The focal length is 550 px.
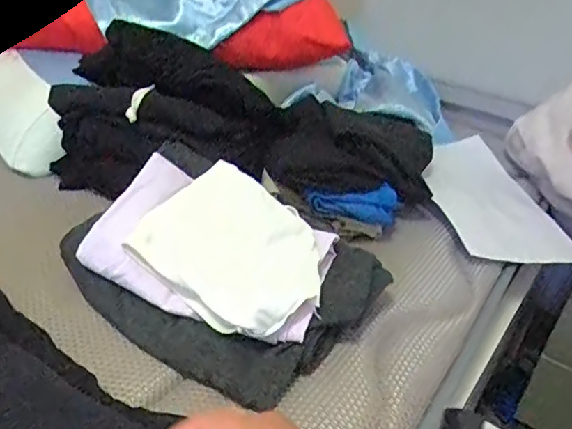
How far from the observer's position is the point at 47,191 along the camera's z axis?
0.667 metres

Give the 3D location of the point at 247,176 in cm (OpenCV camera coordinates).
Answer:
(-3.8, -3.7, 53.6)

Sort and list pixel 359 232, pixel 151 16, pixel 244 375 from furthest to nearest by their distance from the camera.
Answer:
pixel 151 16, pixel 359 232, pixel 244 375

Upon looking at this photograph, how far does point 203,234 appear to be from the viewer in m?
0.495

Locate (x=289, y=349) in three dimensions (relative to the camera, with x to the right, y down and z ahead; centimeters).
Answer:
(0.3, 11.5, 46.4)

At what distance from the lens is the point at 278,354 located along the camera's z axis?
1.521ft

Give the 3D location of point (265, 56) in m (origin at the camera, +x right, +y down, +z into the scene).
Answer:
(-0.029, -0.221, 0.763)

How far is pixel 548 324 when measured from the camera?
2.537ft

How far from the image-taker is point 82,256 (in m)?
0.501

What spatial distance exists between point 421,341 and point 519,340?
37.0 centimetres

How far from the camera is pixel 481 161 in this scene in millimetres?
763

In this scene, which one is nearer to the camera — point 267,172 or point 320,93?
point 267,172

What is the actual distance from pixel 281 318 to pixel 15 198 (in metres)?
0.404

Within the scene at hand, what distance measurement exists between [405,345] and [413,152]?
0.274 meters

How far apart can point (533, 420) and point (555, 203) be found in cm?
37.2

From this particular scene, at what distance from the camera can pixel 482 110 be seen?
0.882 m

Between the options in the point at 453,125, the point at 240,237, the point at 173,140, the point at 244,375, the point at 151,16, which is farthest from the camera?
the point at 453,125

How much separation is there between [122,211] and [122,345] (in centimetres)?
12.2

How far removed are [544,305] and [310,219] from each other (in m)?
0.376

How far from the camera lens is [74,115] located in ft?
2.178

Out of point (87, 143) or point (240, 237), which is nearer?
point (240, 237)

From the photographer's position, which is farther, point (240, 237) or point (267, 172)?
point (267, 172)

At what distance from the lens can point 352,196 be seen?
62.5 centimetres
